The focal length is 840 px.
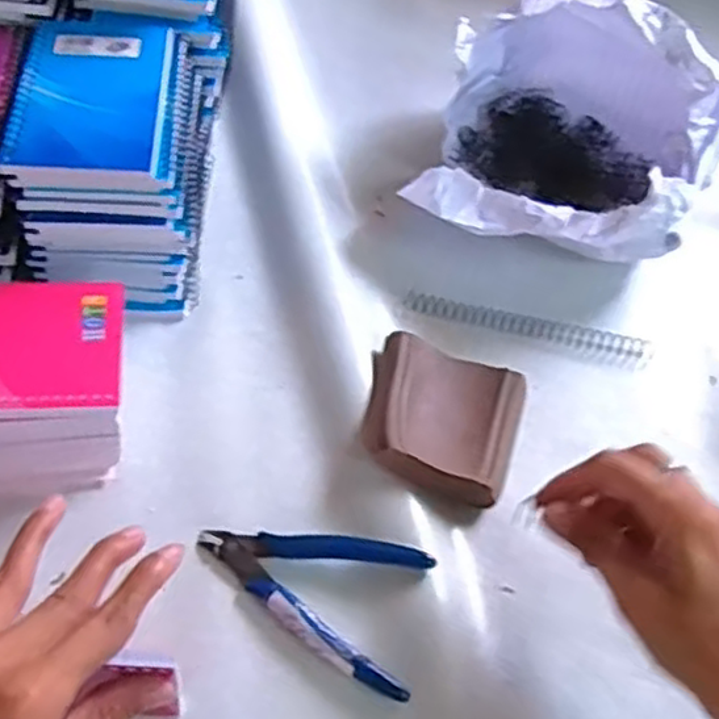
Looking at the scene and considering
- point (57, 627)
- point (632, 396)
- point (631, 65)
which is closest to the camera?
point (57, 627)

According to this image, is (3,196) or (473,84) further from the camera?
(473,84)

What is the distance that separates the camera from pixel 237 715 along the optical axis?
40.2 cm

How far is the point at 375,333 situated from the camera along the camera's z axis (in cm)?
53.0

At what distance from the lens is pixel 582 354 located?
559mm

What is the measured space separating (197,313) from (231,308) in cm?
2.2

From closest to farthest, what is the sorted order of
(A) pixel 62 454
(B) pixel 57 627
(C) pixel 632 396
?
(B) pixel 57 627
(A) pixel 62 454
(C) pixel 632 396

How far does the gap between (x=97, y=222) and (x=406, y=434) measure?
0.212 meters

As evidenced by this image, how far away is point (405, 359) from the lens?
50.2cm

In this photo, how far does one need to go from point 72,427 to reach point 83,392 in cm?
2.0

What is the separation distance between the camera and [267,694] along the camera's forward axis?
1.338 ft

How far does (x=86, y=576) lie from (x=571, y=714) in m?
0.243

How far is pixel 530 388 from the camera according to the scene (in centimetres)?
53.4

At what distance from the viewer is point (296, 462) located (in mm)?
483

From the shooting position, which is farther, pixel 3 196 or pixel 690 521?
pixel 3 196

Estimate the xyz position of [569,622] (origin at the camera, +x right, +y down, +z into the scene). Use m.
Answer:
(0.109, 0.136, 0.459)

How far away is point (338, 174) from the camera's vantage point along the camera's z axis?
0.611 metres

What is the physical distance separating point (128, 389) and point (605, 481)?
271 millimetres

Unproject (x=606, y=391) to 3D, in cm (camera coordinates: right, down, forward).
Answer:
(15.5, 1.9, 54.4)

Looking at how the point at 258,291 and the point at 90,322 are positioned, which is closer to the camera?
the point at 90,322

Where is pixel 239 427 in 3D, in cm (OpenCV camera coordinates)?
(-7.0, 4.0, 49.4)

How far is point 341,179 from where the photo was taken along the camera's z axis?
60.9 cm

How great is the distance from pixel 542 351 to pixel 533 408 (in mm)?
46
